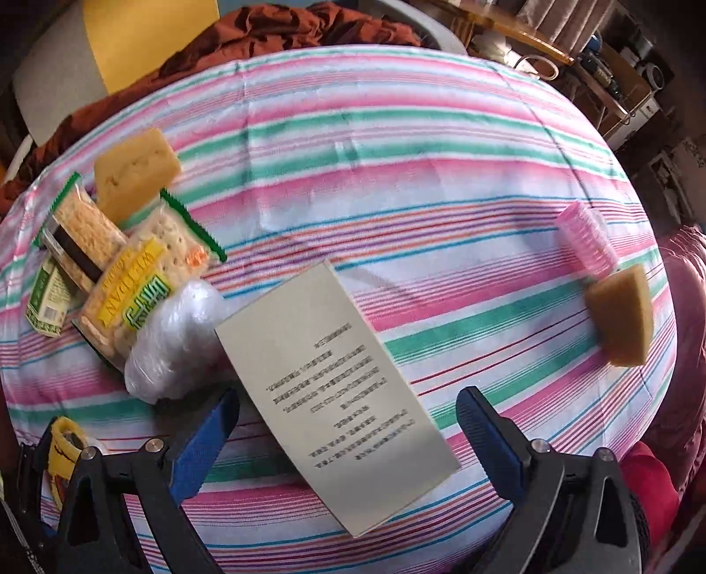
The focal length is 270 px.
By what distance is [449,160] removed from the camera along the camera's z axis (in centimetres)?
17.4

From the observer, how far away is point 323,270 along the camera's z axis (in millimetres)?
97

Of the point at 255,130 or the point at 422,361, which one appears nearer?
the point at 422,361

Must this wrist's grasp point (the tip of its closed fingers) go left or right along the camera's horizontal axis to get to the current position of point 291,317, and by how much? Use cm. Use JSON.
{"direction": "left", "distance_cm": 2.0}

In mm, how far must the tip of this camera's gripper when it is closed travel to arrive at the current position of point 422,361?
42

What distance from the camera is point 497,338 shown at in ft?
0.478

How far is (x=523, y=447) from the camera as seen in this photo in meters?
0.062

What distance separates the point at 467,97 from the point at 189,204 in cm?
28.0

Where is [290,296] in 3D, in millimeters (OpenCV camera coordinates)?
(-20, -4, 94)

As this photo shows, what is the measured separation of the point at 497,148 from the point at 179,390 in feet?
0.962

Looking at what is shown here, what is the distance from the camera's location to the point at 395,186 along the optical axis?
16.5 cm

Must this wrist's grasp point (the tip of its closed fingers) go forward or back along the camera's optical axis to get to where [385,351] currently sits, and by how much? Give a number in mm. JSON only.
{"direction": "back", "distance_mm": 38}

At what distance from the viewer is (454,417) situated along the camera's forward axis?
134mm

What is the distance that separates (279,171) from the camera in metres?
0.162

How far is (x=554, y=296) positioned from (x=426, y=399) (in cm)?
12.5

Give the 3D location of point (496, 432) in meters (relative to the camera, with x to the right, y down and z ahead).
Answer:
(0.050, 0.042, 0.074)

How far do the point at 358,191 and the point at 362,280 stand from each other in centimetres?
6.0

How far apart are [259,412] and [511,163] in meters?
0.257

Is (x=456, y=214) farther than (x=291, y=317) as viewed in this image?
Yes

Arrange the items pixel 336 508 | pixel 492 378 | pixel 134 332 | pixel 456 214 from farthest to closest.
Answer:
pixel 456 214
pixel 492 378
pixel 134 332
pixel 336 508

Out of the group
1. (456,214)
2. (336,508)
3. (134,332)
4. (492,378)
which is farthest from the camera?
(456,214)

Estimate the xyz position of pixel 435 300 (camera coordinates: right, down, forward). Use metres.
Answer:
(0.050, -0.004, 0.149)

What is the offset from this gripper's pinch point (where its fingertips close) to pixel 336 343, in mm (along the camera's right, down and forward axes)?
(-5, -24, -39)

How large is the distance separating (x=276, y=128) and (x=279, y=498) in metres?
0.248

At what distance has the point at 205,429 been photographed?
78mm

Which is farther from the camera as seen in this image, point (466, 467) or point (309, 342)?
point (466, 467)

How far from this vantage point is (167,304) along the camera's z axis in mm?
104
